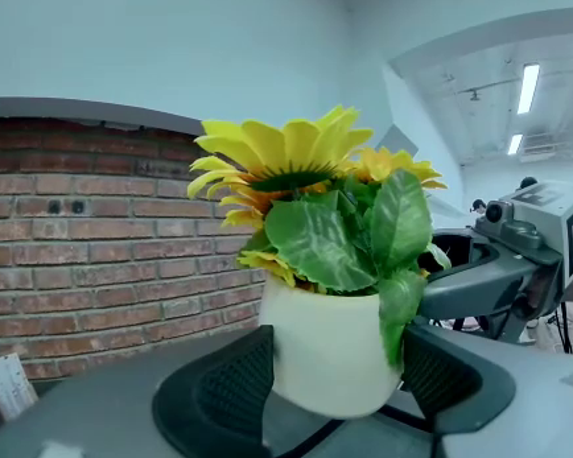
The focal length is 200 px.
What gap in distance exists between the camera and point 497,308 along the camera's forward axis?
74 millimetres

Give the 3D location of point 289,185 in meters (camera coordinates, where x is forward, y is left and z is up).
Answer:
(0.090, -0.001, 0.020)

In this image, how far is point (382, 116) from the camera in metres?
0.839

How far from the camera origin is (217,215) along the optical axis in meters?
0.655

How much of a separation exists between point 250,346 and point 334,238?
0.174 ft

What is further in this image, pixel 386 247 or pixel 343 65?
pixel 343 65

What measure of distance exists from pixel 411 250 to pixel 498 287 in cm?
7.2

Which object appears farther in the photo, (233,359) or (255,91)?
(255,91)

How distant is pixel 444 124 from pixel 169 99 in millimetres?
4202

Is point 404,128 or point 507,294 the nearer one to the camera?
point 507,294

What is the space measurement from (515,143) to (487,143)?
661mm

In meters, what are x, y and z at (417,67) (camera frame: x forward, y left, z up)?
(0.871, -0.756, 1.043)

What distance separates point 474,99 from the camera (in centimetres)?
183.2

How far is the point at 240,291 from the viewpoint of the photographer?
0.678 metres

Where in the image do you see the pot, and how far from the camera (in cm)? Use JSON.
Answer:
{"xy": [326, 349], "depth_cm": 7.2}

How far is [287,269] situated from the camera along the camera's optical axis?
0.274 ft

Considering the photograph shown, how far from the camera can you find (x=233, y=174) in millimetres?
94

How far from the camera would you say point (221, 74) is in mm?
531
